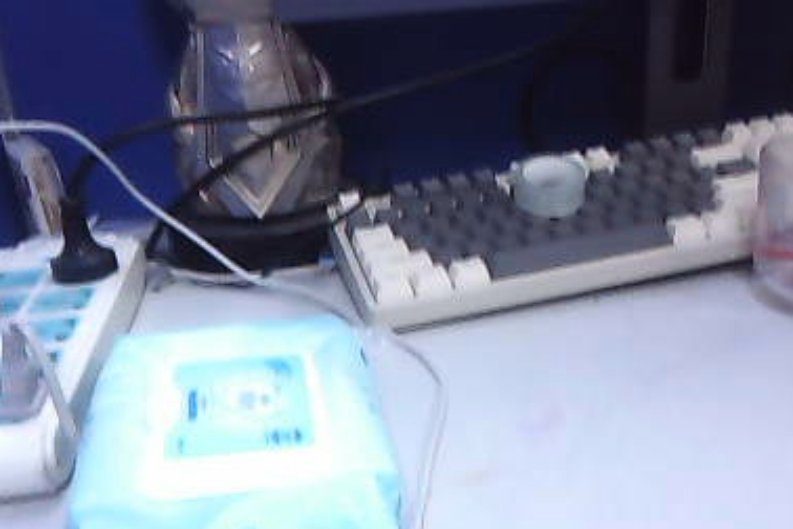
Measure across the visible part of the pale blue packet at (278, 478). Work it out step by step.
True size ≈ 12.0 cm
Endpoints: (70, 500), (398, 466)
Size in the image = √((398 - 70)² + (500 - 466)²) = 330 px
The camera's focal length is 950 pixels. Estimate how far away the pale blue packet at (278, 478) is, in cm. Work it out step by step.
Depth = focal length · true size / size in the image = 950 · 12.0 / 330 = 34.5 cm
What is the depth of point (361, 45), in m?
0.731
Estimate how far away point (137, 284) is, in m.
0.630
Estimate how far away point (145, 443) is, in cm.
37.5
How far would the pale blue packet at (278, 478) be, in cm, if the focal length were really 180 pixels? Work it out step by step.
Depth = focal length · true size / size in the image = 180 · 12.0 / 330 = 6.5 cm
